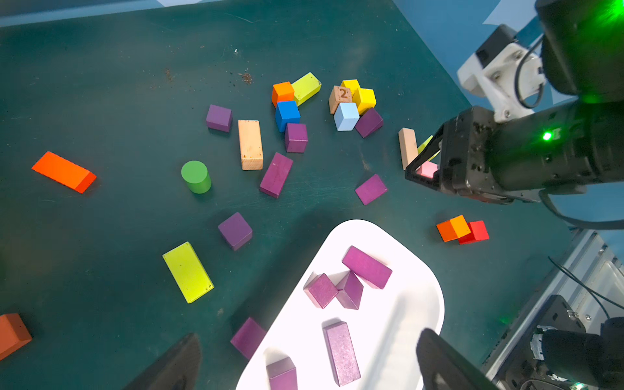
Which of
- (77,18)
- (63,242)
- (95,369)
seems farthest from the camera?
(77,18)

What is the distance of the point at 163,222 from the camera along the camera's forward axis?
10.56 inches

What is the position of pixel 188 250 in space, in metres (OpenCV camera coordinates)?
(-0.137, 0.043, 0.252)

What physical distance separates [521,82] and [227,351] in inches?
14.89

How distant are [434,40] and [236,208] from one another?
0.593 meters

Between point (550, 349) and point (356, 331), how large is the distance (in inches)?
11.84

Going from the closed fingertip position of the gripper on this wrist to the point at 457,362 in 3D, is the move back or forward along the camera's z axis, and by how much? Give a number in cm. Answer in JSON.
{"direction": "back", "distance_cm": 2.3}

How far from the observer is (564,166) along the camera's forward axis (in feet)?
0.468

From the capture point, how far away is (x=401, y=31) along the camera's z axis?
505mm

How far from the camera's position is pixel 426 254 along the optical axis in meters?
0.349

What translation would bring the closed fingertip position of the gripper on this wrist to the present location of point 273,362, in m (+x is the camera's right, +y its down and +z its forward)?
(-0.040, 0.113, 0.157)

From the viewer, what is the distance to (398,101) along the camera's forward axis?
0.435m

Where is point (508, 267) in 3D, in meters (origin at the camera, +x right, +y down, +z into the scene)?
(0.352, 0.092, 0.383)

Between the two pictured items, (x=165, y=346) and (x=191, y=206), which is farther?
(x=191, y=206)

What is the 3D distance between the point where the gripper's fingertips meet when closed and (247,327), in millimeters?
167

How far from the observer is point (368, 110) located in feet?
1.225

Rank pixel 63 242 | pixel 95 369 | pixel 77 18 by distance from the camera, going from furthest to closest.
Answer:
1. pixel 77 18
2. pixel 63 242
3. pixel 95 369

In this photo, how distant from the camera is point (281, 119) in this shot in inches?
12.71

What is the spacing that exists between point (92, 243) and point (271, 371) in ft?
0.787

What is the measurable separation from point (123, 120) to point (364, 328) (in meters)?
0.414

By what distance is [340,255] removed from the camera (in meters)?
0.311

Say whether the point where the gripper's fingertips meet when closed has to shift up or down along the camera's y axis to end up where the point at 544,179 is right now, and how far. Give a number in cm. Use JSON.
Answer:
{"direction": "up", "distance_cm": 7.2}

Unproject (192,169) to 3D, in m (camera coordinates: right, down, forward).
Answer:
(-0.140, -0.047, 0.264)

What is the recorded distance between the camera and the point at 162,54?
0.334 m

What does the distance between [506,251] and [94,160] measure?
2.115ft
